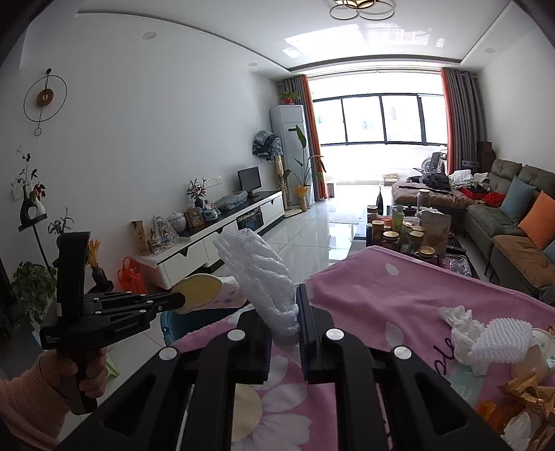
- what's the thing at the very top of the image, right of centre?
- It's a ceiling light with ring shapes.
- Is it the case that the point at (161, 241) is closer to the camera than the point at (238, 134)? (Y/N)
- Y
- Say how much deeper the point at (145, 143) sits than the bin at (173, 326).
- 1.19 metres more distance.
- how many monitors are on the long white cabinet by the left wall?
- There is one monitor on the cabinet.
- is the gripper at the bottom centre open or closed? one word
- Closed
